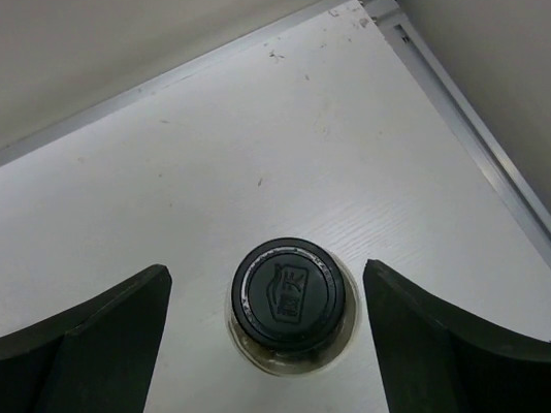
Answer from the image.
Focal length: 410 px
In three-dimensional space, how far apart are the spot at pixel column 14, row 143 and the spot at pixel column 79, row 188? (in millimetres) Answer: About 91 mm.
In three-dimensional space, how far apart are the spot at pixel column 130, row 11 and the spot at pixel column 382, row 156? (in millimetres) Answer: About 266 mm.
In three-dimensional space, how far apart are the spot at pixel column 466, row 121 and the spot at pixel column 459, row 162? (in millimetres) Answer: About 52 mm.
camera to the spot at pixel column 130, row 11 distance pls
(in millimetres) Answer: 369 mm from the camera.
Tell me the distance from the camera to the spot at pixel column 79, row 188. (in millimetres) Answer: Roughly 392 mm.
